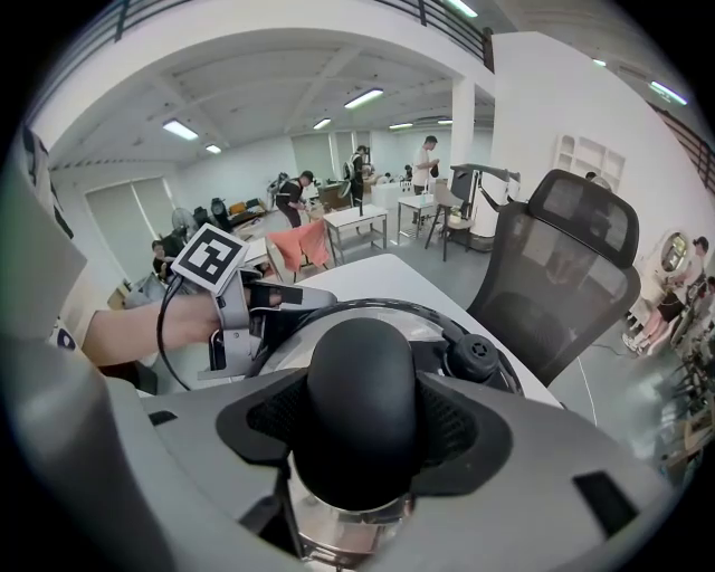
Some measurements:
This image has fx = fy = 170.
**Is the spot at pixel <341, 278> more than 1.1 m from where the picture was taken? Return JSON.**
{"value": false}

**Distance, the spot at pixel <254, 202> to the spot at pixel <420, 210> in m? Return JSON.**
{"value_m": 5.10}

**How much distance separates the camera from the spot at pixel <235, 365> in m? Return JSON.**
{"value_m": 0.14}

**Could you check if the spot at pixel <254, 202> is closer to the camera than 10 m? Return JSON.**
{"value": true}

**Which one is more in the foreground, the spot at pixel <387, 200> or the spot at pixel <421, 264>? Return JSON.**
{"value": "spot at pixel <421, 264>"}

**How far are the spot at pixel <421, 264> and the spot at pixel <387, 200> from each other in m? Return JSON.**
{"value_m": 3.24}

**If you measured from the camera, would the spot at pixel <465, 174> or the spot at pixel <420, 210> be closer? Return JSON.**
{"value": "spot at pixel <465, 174>"}

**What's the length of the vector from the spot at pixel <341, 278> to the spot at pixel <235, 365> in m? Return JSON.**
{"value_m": 0.48}

